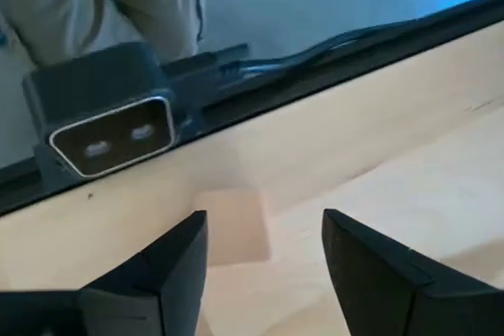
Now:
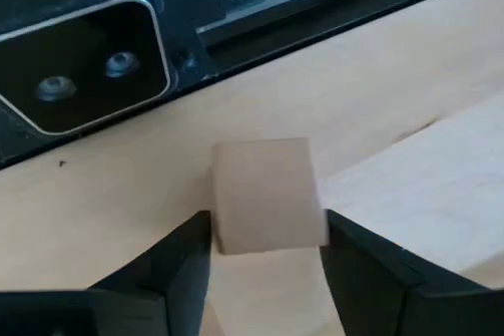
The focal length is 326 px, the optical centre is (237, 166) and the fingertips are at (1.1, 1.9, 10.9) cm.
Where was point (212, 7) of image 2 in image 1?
[208, 85]
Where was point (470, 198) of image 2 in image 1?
[391, 226]
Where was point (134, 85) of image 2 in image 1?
[148, 143]
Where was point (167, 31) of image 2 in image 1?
[175, 106]
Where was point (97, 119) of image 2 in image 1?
[119, 165]
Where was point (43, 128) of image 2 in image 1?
[83, 173]
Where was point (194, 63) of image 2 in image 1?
[191, 122]
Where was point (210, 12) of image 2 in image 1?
[207, 88]
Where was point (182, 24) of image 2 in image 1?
[185, 98]
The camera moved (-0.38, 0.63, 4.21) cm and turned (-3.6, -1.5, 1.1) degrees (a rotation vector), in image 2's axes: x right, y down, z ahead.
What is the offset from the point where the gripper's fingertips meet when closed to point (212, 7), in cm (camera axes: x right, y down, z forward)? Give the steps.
Match in image 1: (208, 85)
Lens distortion: small
Without the rotation = (208, 85) rotated by (3.6, 1.5, -1.1) degrees = (214, 64)
Disparity in y = 64 - 7 = 57 px
Pixels from centre = 64 - 166 = -102 px
Depth = (focal length * move down - pixels from centre * move ahead) / disparity = (326 * 0.63 - (-102) * 4.21) / 57 = (205.38 - (-429.42)) / 57 = 634.8 / 57 = 11.1 cm
Right of the camera = (x - centre x) * depth / focal length = (212 - 237) * 11.1 / 326 = -0.9 cm
Down from the camera = (y - centre y) * depth / focal length = (7 - 166) * 11.1 / 326 = -5.4 cm
Offset = (right, down, depth) - fingertips = (-0.9, -5.4, 11.1) - (1.1, 1.9, 10.9) = (-2.0, -7.3, 0.2) cm
Is that point where the fingertips would close? no
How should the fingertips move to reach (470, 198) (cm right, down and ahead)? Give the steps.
Match in image 1: (391, 226)
Lens distortion: small
Without the rotation = (391, 226) rotated by (3.6, 1.5, -1.1) degrees = (401, 203)
Disparity in x = 401 - 470 = -69 px
Pixels from centre = 401 - 237 = 164 px
Depth = (focal length * move right - pixels from centre * move ahead) / disparity = (326 * (-0.38) - 164 * 4.21) / (-69) = (-123.88 - 690.44) / (-69) = -814.32 / (-69) = 11.8 cm
Right of the camera = (x - centre x) * depth / focal length = (470 - 237) * 11.8 / 326 = 8.4 cm
Down from the camera = (y - centre y) * depth / focal length = (198 - 166) * 11.8 / 326 = 1.2 cm
Offset = (right, down, depth) - fingertips = (8.4, 1.2, 11.8) - (1.1, 1.9, 10.9) = (7.3, -0.7, 0.9) cm
Is that point where the fingertips would close? no
